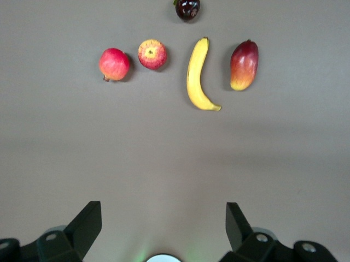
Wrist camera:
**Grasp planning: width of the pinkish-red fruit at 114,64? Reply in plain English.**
It measures about 7.6 cm.

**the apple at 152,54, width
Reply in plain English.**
roughly 7.1 cm

